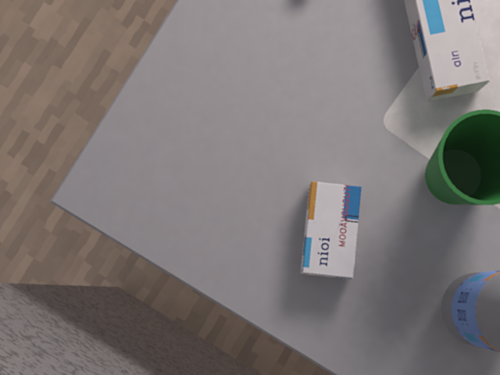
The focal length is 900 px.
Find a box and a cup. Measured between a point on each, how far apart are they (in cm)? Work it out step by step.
Box: pixel (330, 230), depth ≈ 72.2 cm
Cup: pixel (467, 161), depth ≈ 75.6 cm
Offset across the image ≈ 13.0 cm
Depth offset = 75.6 - 72.2 = 3.4 cm
Distance = sqrt(offset across the image^2 + depth offset^2) = sqrt(13.0^2 + 3.4^2) = 13.4 cm
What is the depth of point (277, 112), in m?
0.765
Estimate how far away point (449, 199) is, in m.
0.708
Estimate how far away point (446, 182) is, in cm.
65.1
